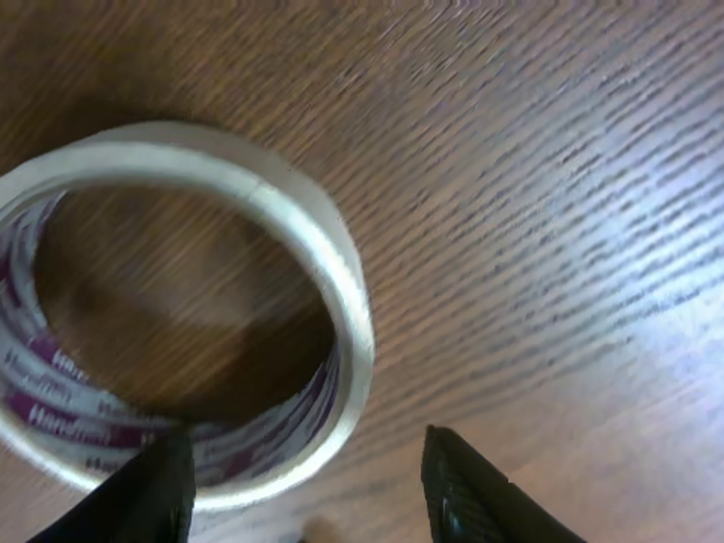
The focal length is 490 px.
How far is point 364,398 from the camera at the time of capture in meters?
0.105

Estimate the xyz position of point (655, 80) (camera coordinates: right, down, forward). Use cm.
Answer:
(6.0, -3.9, 10.6)

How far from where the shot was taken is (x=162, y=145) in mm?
81

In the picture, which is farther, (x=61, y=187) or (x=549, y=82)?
(x=549, y=82)

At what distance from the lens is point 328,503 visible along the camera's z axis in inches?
6.06

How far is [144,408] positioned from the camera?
132mm

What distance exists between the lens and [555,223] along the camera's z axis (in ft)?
0.387

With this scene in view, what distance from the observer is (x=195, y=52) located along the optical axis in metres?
0.096

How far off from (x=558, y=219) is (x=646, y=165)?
21 millimetres

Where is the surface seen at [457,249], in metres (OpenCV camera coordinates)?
(0.022, -0.005, 0.119)

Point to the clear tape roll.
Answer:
[157,302]

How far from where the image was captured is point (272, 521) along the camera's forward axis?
156 mm

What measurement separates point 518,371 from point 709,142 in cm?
6.8

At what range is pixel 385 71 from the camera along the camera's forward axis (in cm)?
10.1

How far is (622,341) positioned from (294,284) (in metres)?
0.086

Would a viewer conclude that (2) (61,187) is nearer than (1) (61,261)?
Yes

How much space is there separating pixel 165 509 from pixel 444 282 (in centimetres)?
7.8
